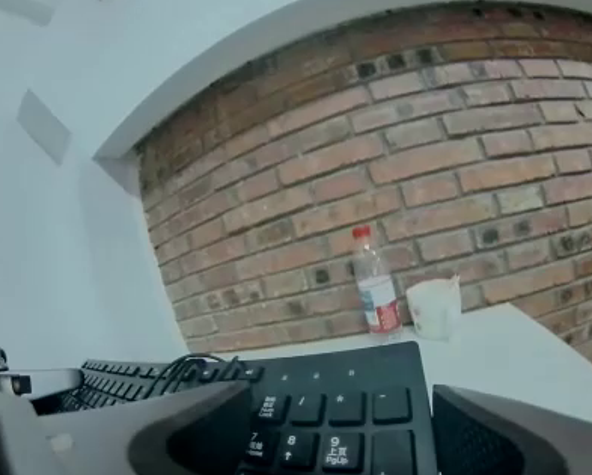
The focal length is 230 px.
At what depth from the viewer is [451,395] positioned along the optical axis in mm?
54

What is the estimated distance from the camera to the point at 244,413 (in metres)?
0.07

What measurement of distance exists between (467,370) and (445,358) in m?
0.05

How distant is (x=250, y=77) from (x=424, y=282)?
24.80 inches

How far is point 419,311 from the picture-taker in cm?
33.6

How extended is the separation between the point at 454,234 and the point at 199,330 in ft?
2.31

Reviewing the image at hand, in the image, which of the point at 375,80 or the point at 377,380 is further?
the point at 375,80

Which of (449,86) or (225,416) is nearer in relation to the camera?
(225,416)

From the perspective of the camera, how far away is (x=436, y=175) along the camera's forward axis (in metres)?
0.40

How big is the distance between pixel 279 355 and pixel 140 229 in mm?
565

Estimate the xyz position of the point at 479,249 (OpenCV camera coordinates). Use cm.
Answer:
(35.9, 1.1, 36.2)

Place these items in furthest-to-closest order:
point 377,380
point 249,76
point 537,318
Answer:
point 249,76, point 537,318, point 377,380

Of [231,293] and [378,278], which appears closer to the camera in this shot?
[378,278]

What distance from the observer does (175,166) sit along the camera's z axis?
0.64m

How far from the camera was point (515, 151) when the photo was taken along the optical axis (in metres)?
0.33

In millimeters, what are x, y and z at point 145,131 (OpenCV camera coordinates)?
(-432, -308, 602)

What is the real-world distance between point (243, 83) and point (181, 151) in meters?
0.24

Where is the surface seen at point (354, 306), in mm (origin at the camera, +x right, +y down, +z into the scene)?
(124, 147, 459)

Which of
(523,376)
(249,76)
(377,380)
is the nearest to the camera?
(377,380)

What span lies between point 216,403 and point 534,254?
22.34 inches

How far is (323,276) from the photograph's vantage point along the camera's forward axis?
484mm

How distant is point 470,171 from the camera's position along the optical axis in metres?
0.37

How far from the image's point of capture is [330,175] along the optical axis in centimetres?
47.8
